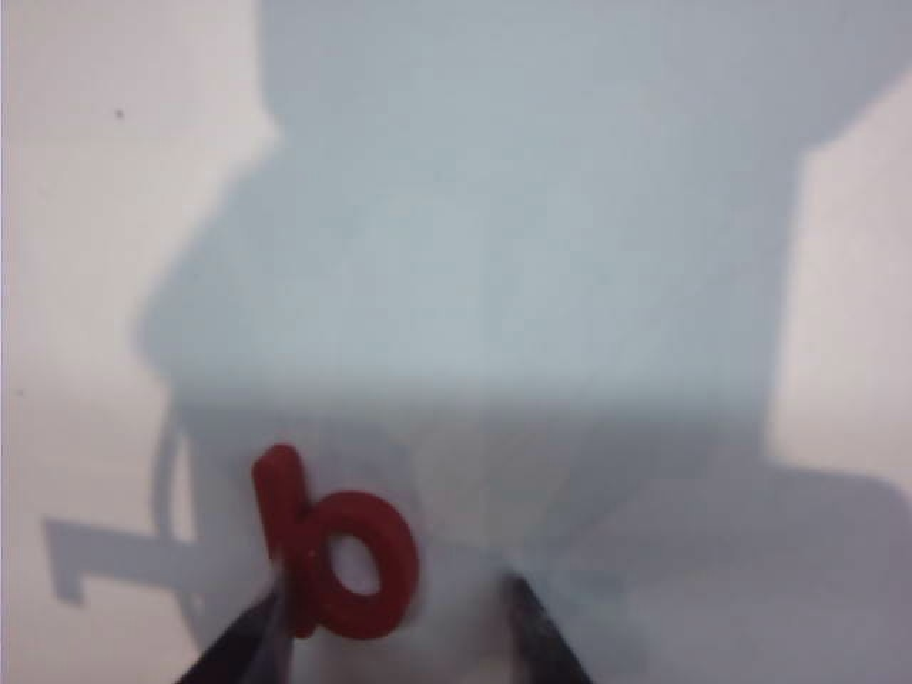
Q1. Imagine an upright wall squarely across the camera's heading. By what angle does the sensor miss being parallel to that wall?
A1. approx. 69°

